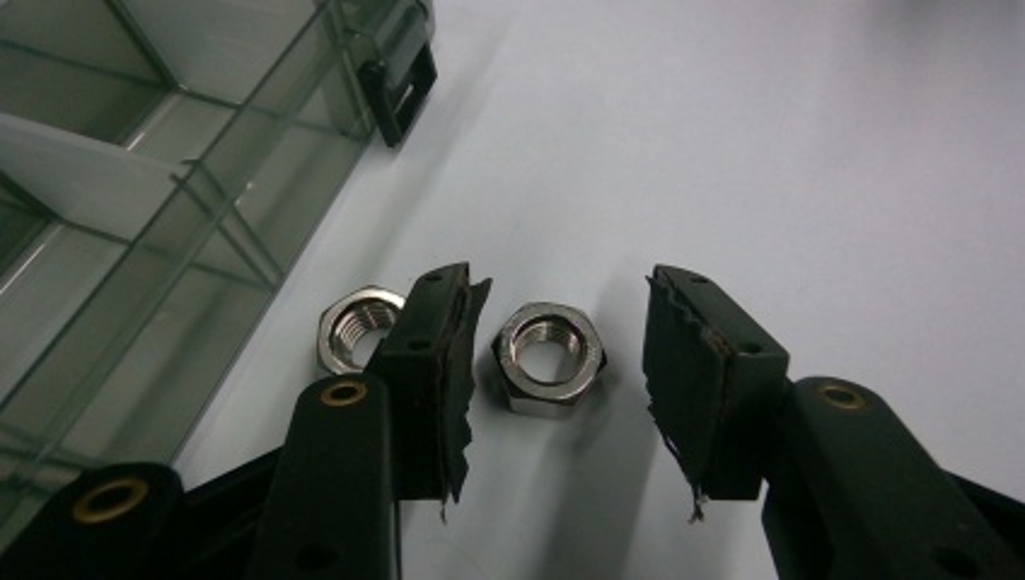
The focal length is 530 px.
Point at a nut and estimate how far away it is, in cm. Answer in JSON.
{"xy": [542, 322], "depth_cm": 10.8}
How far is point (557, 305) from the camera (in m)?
0.11
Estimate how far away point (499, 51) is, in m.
0.16
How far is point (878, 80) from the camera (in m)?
0.16
